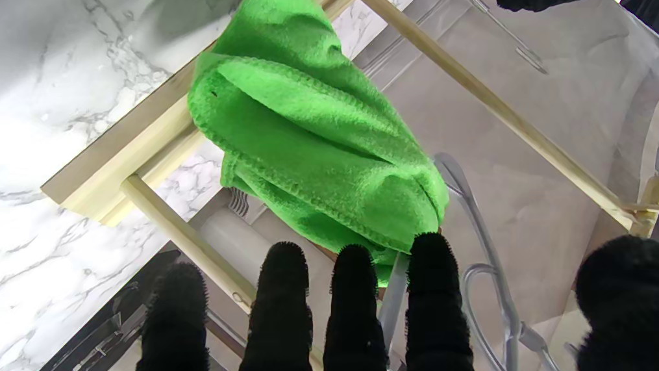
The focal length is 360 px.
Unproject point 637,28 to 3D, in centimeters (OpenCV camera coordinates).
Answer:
(86.0, -43.7, 93.4)

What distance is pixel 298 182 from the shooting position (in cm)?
20.0

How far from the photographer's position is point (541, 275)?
554mm

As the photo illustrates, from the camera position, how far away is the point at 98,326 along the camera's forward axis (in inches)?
17.49

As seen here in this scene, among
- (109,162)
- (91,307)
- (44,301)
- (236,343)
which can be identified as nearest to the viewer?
(109,162)

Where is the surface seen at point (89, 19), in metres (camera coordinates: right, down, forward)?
(-0.105, -0.073, 0.164)

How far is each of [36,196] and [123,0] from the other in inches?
4.91

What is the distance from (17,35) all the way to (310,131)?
132 millimetres

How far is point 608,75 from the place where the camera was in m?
0.84

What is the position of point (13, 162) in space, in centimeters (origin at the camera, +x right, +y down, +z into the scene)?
(-15.4, -1.1, 18.2)

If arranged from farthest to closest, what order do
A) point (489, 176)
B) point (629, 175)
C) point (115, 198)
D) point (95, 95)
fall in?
point (629, 175) > point (489, 176) > point (115, 198) > point (95, 95)

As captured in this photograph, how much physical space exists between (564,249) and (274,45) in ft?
1.98

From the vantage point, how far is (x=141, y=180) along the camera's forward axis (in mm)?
255

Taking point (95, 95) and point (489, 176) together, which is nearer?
point (95, 95)

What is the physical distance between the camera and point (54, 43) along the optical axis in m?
0.16

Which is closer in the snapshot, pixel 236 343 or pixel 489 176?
pixel 236 343

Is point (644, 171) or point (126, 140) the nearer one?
point (126, 140)

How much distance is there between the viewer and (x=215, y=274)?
24.2 centimetres

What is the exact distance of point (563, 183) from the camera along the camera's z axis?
63.8cm

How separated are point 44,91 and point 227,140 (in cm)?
8.3

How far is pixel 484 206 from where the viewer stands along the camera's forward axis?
591 millimetres

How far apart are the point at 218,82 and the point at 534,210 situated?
0.59 meters

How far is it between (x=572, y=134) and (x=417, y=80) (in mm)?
359
